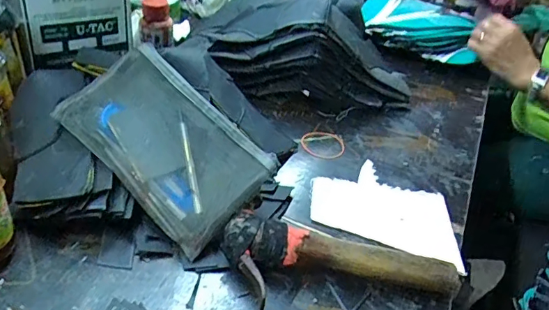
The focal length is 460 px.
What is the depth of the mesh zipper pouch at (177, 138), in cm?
46.8
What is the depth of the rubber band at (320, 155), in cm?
62.4
